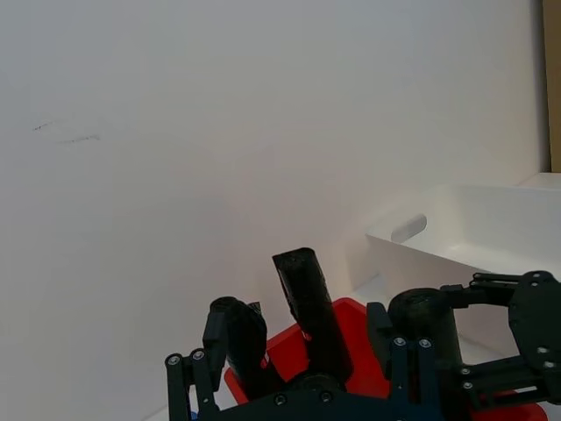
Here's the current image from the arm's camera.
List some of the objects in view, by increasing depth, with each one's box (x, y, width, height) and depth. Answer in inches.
- red plastic bin: [224, 298, 324, 123], 15.9 in
- white plastic box: [367, 186, 194, 169], 22.6 in

